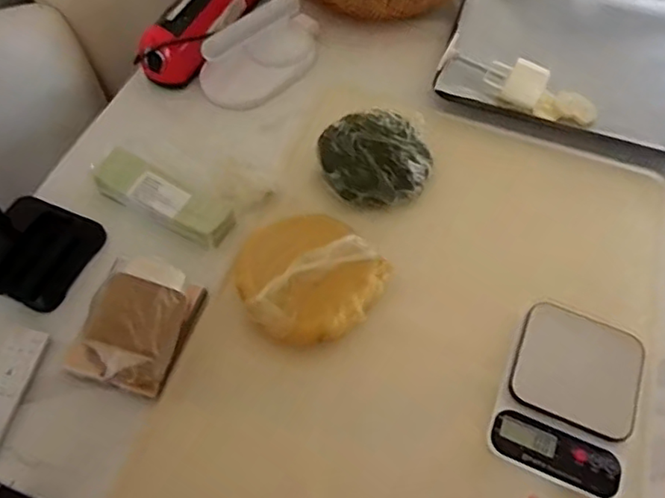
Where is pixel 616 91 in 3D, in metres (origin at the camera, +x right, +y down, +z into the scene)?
(0.405, -0.225, 0.856)

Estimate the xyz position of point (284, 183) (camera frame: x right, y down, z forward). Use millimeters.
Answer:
(-60, -81, 737)

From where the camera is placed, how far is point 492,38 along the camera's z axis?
86.7 cm

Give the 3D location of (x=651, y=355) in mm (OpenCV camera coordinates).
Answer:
(343, 114, 647)

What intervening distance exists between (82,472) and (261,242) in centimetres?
29.2

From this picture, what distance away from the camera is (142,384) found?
591 mm

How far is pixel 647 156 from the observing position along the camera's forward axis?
2.667ft

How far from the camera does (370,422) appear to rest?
593 millimetres

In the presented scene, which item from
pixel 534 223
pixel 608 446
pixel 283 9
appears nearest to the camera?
pixel 608 446

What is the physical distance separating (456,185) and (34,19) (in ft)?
1.95

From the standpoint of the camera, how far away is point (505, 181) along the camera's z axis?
77.0 cm

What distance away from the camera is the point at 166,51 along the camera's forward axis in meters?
0.80

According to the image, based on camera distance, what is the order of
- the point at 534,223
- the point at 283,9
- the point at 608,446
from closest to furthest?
the point at 608,446 < the point at 534,223 < the point at 283,9

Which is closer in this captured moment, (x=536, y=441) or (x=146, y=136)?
(x=536, y=441)

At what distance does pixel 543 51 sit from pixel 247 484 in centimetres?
71.9

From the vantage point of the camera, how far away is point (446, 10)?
918 mm

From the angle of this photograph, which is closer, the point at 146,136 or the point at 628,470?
the point at 628,470

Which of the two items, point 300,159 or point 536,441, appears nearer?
point 536,441

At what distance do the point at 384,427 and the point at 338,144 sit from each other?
1.099ft

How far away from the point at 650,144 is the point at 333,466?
60.2cm

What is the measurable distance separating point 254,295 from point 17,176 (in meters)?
0.46

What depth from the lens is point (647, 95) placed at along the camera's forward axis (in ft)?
2.77

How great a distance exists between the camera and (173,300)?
1.877ft
